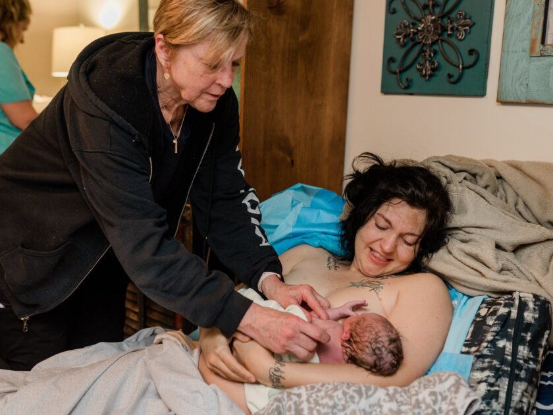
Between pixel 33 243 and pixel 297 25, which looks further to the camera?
pixel 297 25

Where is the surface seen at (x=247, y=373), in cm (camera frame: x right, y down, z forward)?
(-7, 37, 134)

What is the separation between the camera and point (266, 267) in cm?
158

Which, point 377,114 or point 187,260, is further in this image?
point 377,114

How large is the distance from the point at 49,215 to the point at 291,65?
113cm

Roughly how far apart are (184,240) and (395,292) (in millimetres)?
1065

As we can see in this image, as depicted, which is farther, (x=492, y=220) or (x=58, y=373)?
(x=492, y=220)

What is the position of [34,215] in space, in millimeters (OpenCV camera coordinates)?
(-596, 19, 1451)

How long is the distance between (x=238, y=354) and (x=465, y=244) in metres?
0.69

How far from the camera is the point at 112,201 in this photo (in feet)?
4.10

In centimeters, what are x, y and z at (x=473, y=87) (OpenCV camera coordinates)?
(66, -40, 202)

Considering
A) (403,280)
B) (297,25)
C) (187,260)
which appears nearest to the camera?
(187,260)

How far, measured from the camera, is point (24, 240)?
4.81 feet

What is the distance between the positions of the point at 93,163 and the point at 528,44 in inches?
54.2

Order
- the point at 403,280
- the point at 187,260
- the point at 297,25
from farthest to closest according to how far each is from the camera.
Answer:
the point at 297,25 > the point at 403,280 > the point at 187,260

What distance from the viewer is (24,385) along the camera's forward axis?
1395 mm

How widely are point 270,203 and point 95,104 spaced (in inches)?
33.6

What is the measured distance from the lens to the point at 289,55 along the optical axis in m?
2.20

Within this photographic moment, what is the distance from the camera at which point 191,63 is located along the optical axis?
4.27ft

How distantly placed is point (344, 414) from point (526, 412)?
443mm

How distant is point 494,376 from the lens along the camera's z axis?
135cm

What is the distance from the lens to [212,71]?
1312mm

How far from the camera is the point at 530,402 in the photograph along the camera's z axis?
1.36m
